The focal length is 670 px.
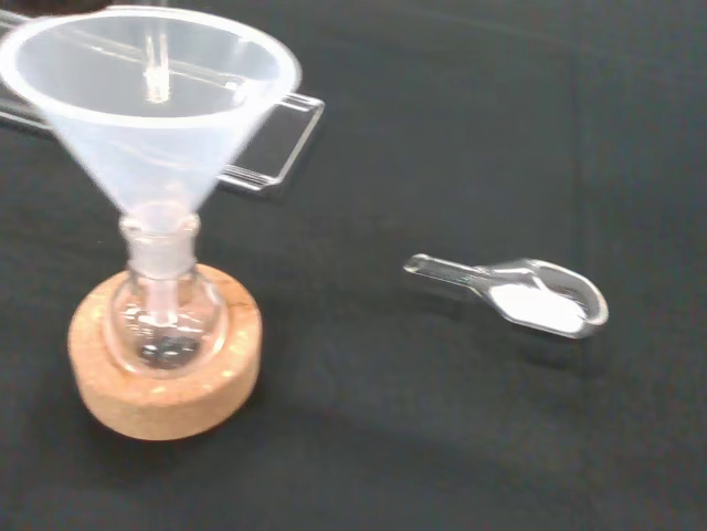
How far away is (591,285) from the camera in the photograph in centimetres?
36.7

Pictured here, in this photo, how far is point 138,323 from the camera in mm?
274

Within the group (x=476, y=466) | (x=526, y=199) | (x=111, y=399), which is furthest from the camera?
(x=526, y=199)

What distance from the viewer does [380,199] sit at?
0.414 meters

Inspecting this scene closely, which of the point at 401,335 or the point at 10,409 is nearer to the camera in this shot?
the point at 10,409

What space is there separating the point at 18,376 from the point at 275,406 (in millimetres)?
113

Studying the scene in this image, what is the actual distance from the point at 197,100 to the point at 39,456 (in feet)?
0.517

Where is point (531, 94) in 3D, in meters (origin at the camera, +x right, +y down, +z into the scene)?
(0.135, -0.133, 0.523)

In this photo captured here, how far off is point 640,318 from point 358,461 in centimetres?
18.7

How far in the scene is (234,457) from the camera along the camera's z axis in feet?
0.945

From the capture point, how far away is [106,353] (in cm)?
27.6

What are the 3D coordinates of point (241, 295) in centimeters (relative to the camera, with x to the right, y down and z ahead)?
(-5.4, 1.4, 31.4)

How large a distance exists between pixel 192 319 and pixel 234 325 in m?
0.023

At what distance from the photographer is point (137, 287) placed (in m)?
0.269

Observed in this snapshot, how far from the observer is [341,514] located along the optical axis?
278mm

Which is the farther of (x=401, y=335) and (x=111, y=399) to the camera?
(x=401, y=335)

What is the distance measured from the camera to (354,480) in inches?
11.37

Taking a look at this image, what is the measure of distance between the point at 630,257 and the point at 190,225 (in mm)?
279

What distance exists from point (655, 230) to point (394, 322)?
197mm

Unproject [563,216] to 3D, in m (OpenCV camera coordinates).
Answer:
(0.131, -0.032, 0.429)

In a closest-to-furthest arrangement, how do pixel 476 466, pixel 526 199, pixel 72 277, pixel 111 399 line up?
pixel 111 399 → pixel 476 466 → pixel 72 277 → pixel 526 199

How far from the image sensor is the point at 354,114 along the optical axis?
0.470 m

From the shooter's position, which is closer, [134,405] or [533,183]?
[134,405]
